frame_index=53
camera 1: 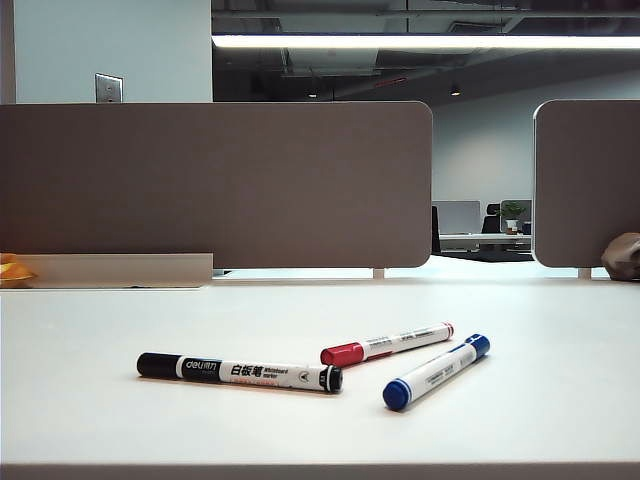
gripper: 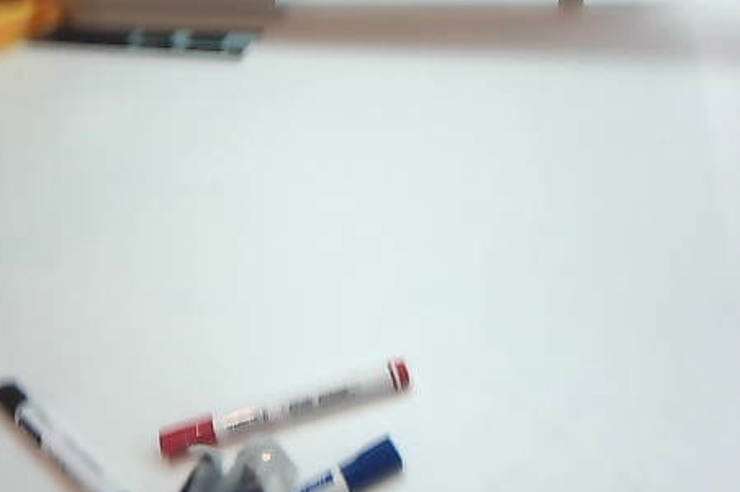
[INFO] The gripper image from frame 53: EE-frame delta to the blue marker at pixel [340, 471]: Right: 27 millimeters, down: 251 millimeters, forward: 184 millimeters
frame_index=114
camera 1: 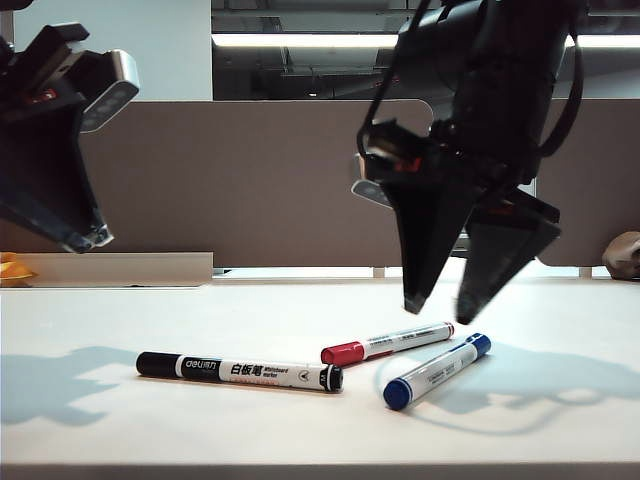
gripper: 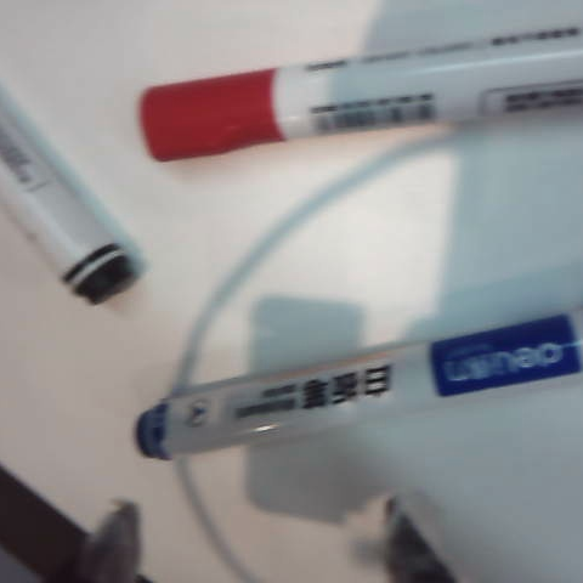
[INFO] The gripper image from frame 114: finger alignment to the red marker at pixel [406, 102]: Right: 25 millimeters, up: 57 millimeters
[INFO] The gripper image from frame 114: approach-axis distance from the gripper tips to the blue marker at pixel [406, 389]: 31 millimeters
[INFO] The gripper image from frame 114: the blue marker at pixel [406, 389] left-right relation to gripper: Right
